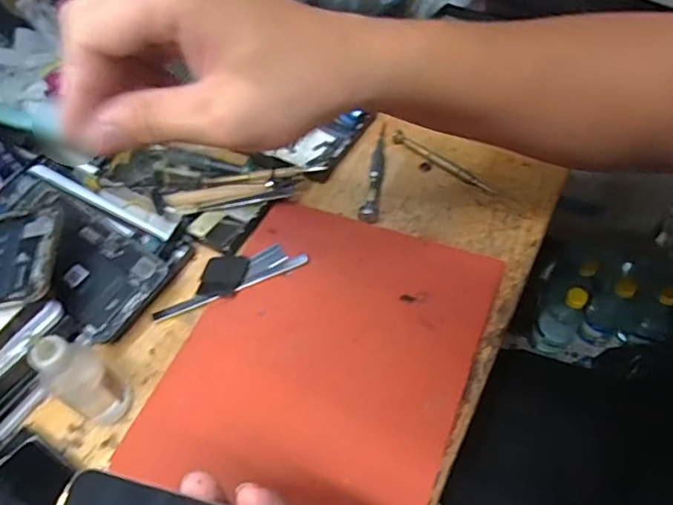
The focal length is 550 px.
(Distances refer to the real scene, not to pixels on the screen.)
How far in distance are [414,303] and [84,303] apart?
0.814 ft

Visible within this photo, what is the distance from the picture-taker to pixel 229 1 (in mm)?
211

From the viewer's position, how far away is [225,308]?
1.404 feet

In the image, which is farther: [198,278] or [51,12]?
[51,12]

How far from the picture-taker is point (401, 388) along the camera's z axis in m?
0.379

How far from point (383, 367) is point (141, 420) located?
171 millimetres

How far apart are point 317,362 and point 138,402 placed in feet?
0.432

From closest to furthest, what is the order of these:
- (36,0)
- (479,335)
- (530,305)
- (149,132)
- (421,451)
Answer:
(149,132), (421,451), (479,335), (36,0), (530,305)

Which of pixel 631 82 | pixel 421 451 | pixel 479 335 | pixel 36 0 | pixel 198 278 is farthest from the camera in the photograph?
pixel 36 0

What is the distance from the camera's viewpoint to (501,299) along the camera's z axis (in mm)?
419

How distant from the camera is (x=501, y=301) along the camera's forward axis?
41.8 centimetres

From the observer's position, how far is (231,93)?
0.219m

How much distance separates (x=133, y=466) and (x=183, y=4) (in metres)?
0.287

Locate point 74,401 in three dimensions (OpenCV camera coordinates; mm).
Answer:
(-169, 96, 355)

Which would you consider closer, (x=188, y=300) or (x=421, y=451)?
(x=421, y=451)

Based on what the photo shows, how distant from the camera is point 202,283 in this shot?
1.457ft

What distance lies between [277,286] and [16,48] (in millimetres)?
367

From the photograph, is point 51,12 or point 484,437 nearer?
point 484,437

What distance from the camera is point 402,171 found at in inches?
19.67

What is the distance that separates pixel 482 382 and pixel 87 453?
0.276 m

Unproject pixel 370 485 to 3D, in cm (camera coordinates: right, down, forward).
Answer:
(2.1, 14.6, 34.6)

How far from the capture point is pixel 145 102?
0.225 metres

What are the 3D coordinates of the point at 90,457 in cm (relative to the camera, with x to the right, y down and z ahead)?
(-16.7, 13.9, 37.5)
